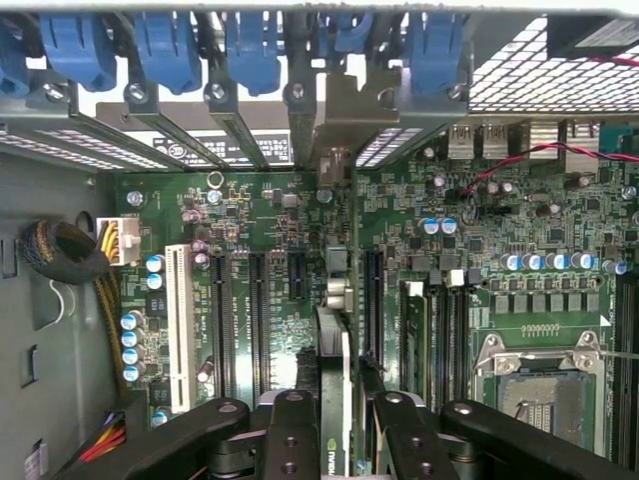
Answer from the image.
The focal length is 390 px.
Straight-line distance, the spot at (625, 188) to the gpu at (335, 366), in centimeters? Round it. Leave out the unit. 20
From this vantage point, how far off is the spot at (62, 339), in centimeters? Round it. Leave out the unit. 17
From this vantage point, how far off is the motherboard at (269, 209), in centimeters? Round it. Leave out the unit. 21
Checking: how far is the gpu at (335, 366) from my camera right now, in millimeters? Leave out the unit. 135
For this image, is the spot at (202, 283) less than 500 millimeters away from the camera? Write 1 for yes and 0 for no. 1
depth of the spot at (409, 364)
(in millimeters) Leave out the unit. 216
